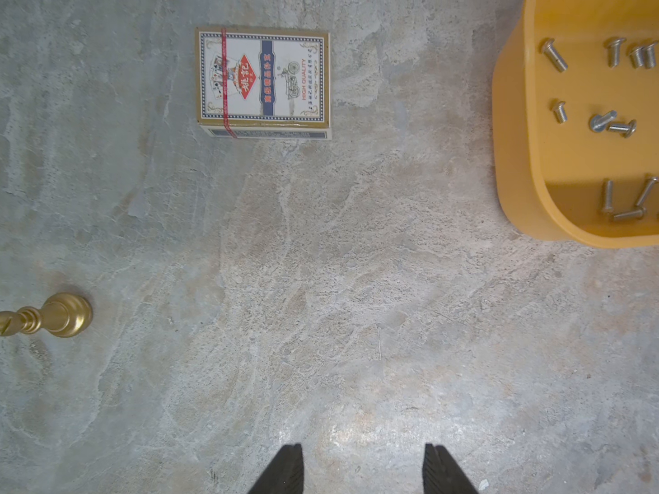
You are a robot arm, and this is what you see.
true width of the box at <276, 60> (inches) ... 3.3
